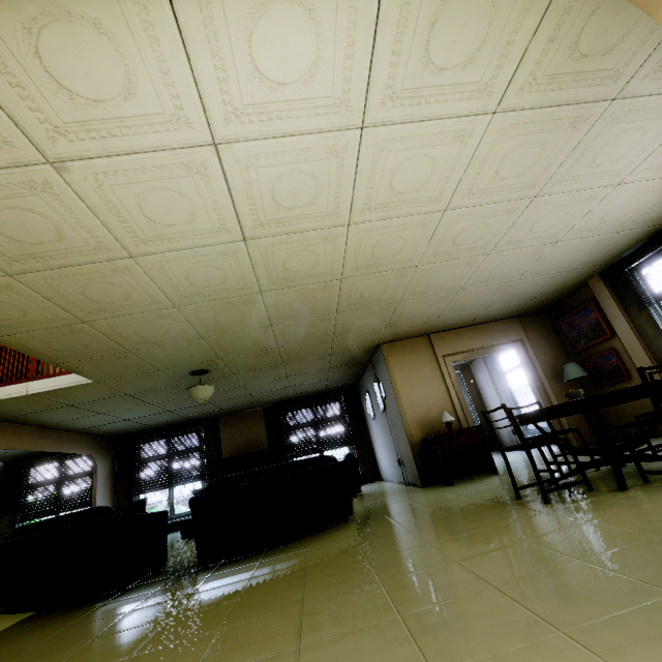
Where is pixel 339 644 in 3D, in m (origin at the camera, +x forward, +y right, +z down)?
(1.49, 0.04, 1.41)

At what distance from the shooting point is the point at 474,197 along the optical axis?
127 inches

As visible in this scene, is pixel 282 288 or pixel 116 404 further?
pixel 116 404

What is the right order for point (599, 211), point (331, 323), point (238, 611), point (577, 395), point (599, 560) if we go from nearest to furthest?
point (599, 560)
point (238, 611)
point (577, 395)
point (599, 211)
point (331, 323)

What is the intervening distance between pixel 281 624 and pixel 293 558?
1495 mm

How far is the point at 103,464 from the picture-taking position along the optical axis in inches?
352

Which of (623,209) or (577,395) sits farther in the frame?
(623,209)

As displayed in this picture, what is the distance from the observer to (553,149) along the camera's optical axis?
113 inches

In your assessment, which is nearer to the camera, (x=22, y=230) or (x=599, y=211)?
(x=22, y=230)

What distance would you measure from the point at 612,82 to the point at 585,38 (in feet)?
1.82

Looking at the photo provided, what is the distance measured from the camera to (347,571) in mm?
2449

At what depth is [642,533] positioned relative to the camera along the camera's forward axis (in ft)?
6.21

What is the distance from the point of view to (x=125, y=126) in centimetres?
195

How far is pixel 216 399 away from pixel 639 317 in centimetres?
860

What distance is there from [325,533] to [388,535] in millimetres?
1133

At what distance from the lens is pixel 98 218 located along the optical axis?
8.20ft

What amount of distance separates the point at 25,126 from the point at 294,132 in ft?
4.95

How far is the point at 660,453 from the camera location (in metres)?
3.98

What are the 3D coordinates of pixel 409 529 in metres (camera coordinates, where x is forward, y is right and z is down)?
(3.26, 0.77, 1.95)

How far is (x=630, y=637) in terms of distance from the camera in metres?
1.11

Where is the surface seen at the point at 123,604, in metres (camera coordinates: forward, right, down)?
(3.01, -1.88, 2.48)

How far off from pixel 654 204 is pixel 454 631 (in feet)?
17.3

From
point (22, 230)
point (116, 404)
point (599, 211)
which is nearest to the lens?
point (22, 230)
